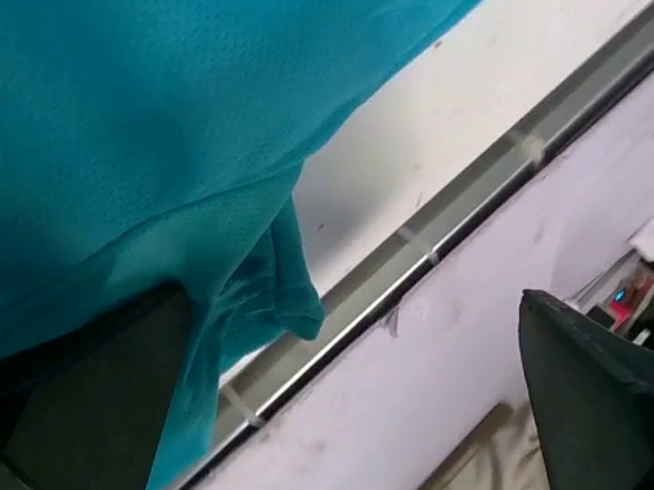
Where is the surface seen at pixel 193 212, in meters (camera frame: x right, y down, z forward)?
(-0.027, -0.007, 0.124)

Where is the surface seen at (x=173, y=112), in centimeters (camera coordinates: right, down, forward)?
(-2.7, -2.4, 10.9)

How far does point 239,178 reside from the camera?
12.5cm

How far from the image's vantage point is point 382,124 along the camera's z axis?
16.3cm

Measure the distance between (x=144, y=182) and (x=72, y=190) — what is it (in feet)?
0.04

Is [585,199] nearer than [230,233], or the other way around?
[230,233]

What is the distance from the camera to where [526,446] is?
70.4 centimetres

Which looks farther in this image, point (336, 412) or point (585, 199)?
point (585, 199)

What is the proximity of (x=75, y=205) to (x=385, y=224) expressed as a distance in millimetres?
114

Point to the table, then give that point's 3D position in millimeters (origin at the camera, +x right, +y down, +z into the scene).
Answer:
[504,175], at (73, -29, 243)

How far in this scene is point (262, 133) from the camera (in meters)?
0.12

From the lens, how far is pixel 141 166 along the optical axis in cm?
11.1

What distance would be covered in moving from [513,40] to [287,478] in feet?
0.75

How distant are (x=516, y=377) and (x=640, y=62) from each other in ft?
1.40

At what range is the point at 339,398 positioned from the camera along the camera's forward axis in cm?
27.3

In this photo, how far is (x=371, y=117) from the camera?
15.7cm

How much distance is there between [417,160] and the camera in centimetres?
18.9
